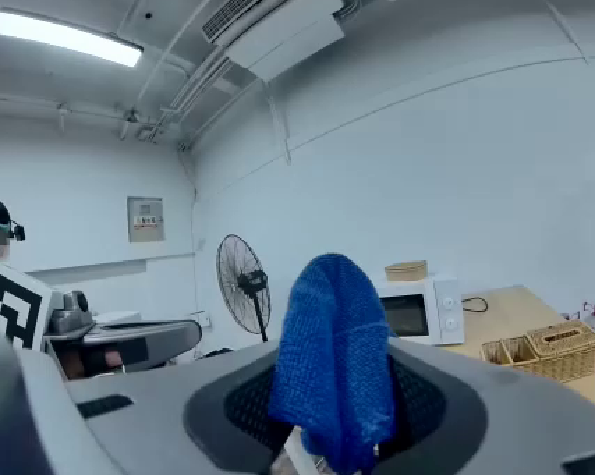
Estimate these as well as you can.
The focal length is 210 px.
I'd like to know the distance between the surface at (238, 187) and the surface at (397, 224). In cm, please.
180 cm
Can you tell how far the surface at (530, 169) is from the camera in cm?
78 cm
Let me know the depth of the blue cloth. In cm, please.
8 cm
